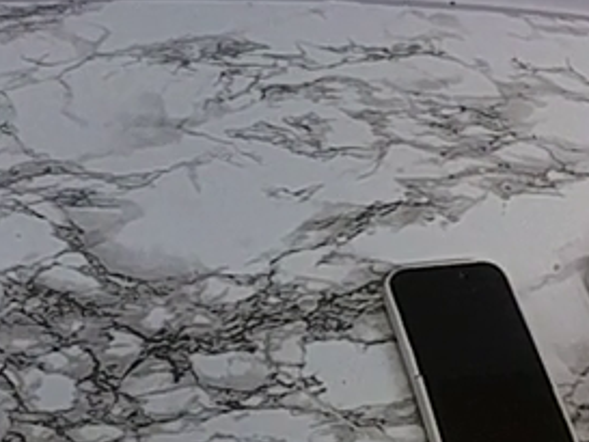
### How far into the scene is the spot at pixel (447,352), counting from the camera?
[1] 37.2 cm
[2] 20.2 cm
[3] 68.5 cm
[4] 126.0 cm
1

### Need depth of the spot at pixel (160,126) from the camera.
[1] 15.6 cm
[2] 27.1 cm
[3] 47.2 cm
3

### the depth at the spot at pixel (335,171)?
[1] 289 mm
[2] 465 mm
2

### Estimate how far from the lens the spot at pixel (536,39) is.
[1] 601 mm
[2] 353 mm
1

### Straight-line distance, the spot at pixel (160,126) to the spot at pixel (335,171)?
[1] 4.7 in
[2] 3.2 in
1

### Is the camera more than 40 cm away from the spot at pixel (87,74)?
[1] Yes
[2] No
1

